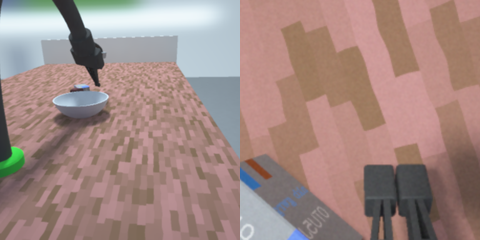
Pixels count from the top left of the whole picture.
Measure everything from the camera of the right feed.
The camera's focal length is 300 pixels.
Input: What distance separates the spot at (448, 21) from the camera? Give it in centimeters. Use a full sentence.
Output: In camera coordinates, the spot at (448, 21) has a depth of 12.8 centimeters.
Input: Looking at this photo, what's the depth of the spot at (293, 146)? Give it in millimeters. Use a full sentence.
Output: Relative to the camera, the spot at (293, 146) sits at a depth of 144 millimeters.
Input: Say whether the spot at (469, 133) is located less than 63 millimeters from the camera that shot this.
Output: No
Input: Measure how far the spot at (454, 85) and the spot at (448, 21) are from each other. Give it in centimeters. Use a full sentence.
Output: Measured point to point, the spot at (454, 85) and the spot at (448, 21) are 2.8 centimeters apart.
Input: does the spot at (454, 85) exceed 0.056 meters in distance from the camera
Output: Yes
